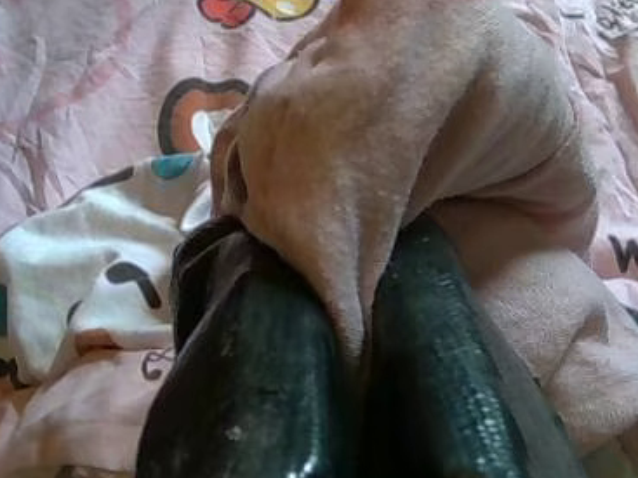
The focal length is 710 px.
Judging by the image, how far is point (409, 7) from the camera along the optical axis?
8.0 centimetres

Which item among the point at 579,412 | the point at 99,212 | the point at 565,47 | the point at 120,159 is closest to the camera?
the point at 579,412

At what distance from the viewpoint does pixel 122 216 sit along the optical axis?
348 mm

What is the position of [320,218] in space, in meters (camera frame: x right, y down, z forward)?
(0.000, -0.002, 0.068)

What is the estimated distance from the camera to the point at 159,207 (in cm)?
35.1

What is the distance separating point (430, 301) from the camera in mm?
66

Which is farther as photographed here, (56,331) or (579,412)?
(56,331)

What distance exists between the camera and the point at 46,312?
1.010ft

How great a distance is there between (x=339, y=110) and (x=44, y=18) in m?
0.455

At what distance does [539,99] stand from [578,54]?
1.534 ft

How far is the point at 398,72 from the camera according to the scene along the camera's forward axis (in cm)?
7.4

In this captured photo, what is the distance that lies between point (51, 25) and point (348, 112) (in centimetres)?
45.3

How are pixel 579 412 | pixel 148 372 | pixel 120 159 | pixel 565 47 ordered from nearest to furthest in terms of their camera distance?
pixel 579 412 → pixel 148 372 → pixel 120 159 → pixel 565 47

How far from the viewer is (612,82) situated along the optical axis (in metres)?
0.498

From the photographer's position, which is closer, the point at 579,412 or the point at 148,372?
the point at 579,412

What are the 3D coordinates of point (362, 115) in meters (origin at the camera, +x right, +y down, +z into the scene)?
(0.004, -0.013, 0.072)

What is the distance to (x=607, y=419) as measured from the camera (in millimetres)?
118

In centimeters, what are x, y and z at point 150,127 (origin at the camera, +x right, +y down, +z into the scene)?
(-11.0, -7.2, 44.4)

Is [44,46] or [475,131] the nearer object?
[475,131]

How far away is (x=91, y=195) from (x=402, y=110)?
321mm

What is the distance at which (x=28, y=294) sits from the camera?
0.315 meters
